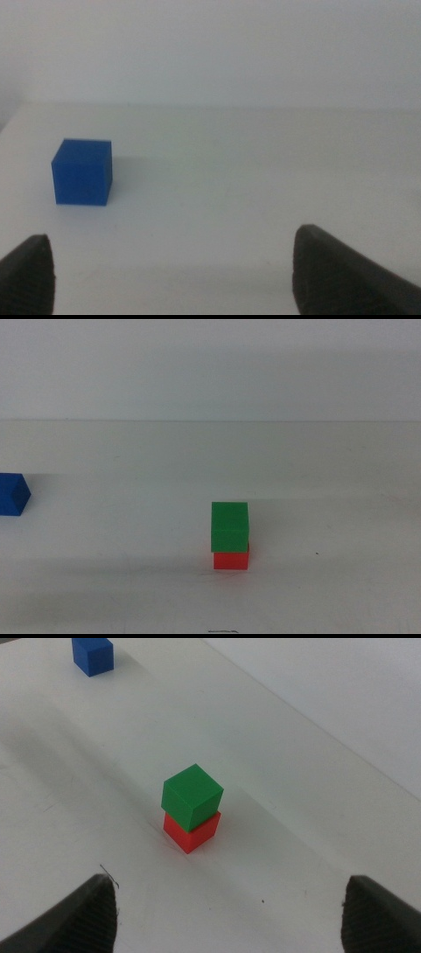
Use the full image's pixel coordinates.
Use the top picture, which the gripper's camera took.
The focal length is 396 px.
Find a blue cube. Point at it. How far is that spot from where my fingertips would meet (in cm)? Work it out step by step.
Where the fingertips would meet: at (180, 254), depth ≈ 11.9 cm
Blue cube: at (82, 171), depth ≈ 38.9 cm
Forward = object depth - fingertip depth = 38.9 - 11.9 = 27.0 cm
Right of the fingertips ≈ -8.7 cm
Down from the fingertips ≈ -1.6 cm
Straight-line distance = √(forward² + right² + down²) = √(27.0² + (-8.7)² + (-1.6)²) = 28.4 cm
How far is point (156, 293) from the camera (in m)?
0.320
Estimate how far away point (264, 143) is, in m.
0.546
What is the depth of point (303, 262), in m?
0.110
